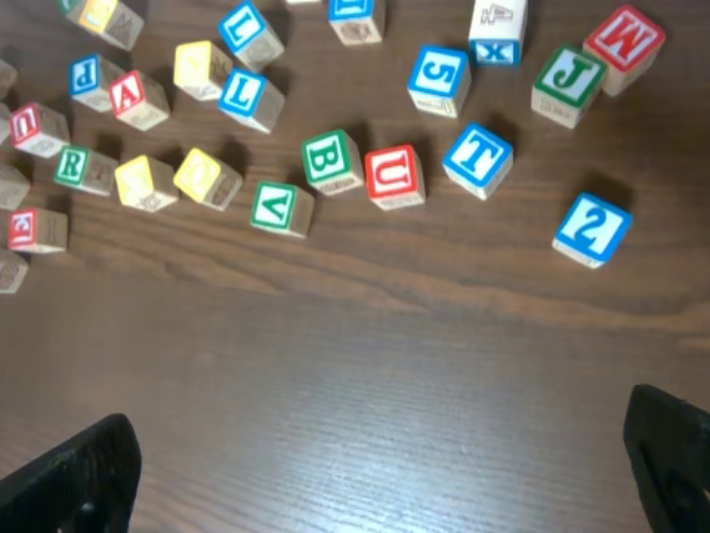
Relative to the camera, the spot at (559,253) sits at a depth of 283 millimetres.
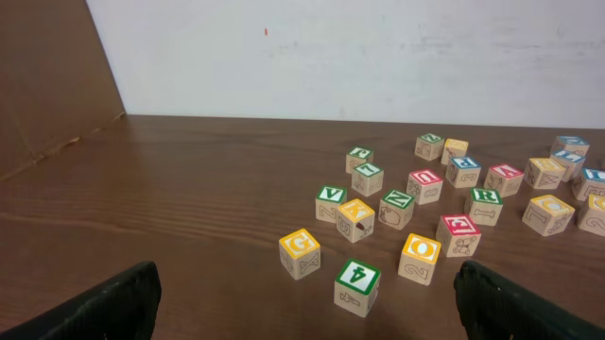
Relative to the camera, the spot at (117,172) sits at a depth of 480 millimetres.
